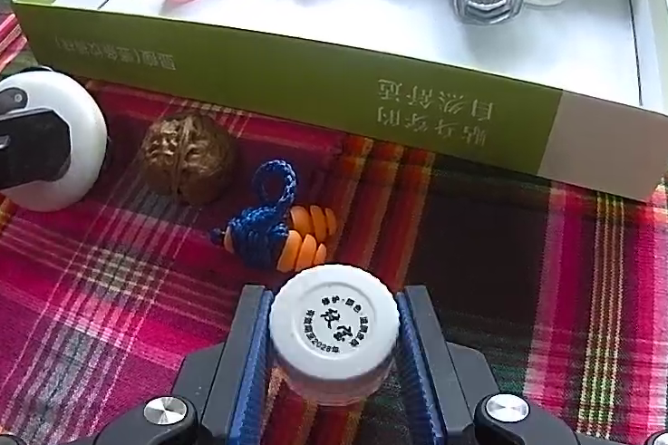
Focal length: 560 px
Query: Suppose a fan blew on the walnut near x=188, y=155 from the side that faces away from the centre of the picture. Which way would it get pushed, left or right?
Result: right
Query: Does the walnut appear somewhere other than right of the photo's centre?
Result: yes
